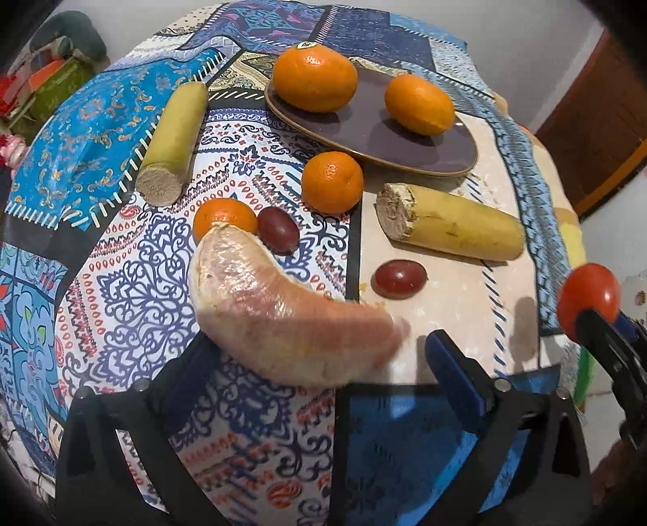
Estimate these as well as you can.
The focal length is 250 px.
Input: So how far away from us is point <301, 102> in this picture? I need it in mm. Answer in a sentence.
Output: The range from the camera to point <301, 102> is 153 millimeters.
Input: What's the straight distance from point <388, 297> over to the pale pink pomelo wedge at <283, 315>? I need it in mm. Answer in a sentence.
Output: Between point <388, 297> and the pale pink pomelo wedge at <283, 315>, the distance is 57 millimeters.
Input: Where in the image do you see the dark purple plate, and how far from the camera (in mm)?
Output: <424, 150>, 179 millimeters
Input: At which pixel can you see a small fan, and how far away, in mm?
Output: This image doesn't seem to have a small fan in it.
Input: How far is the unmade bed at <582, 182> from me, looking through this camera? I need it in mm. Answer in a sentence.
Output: This photo doesn't show any unmade bed.
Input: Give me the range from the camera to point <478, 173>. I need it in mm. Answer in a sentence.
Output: In this image, the depth of point <478, 173> is roughly 188 millimeters.
